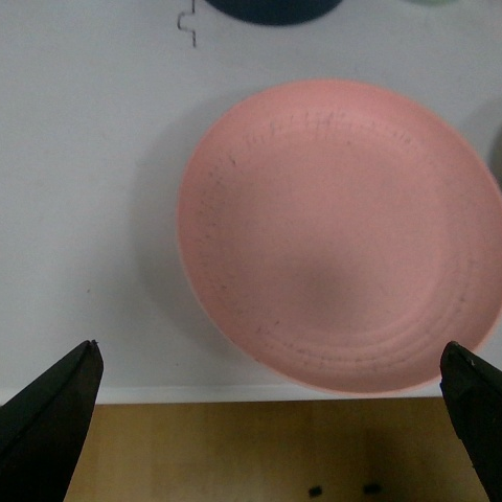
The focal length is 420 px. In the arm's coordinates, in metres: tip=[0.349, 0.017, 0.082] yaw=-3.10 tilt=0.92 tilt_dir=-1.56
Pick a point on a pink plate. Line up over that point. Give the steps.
Pink plate: pixel (346, 234)
Spot straight below the gripper: (220, 396)
Error right in the image ≈ 0.088 m
Error up in the image ≈ 0.111 m
Image right, in the arm's axes = (cos(yaw), sin(yaw)) = (cos(-3.10), sin(-3.10)) = (-0.999, -0.042)
Image up, in the arm's axes = (-sin(yaw), cos(yaw)) = (0.042, -0.999)
Move = error right × image right + error up × image up = 0.088 × (-0.999, -0.042) + 0.111 × (0.042, -0.999) = (-0.083, -0.115) m
Goal = tip + move = (0.349, 0.017) + (-0.083, -0.115) = (0.266, -0.098) m
Distance to move = √((-0.083)² + (-0.115)²) = 0.142 m
Lined up before moving (within 0.02 m)? 0.142 ≥ 0.02, so no
